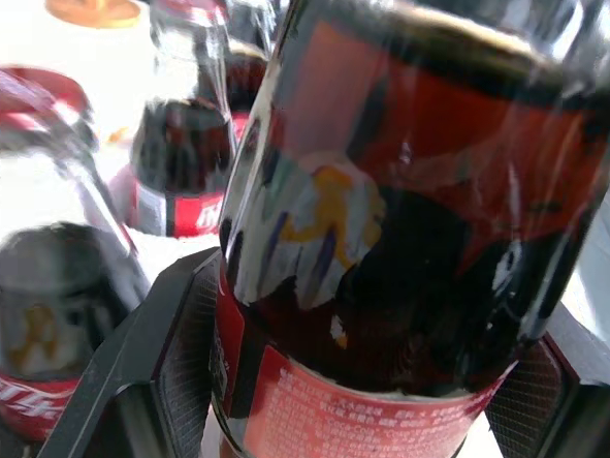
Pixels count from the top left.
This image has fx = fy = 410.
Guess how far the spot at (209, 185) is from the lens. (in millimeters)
183 mm
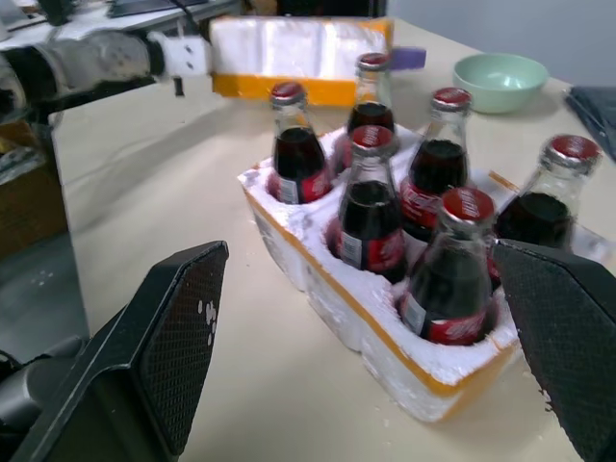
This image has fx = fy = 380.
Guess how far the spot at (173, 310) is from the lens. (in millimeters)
67 mm
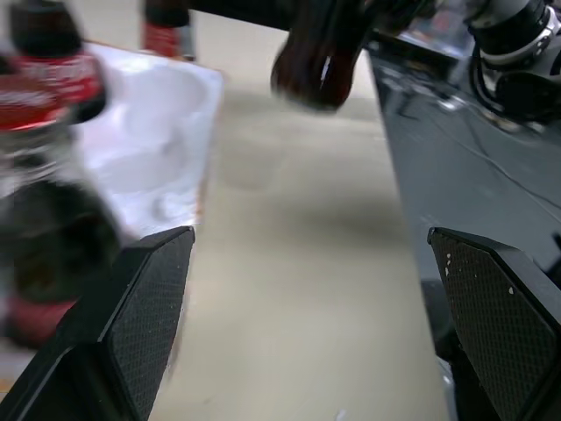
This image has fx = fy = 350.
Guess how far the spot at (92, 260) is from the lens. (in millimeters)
131 mm
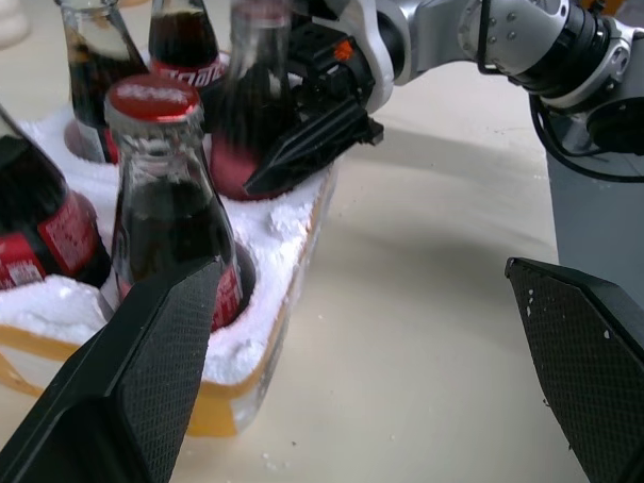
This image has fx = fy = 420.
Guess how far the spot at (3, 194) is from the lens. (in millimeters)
159 mm
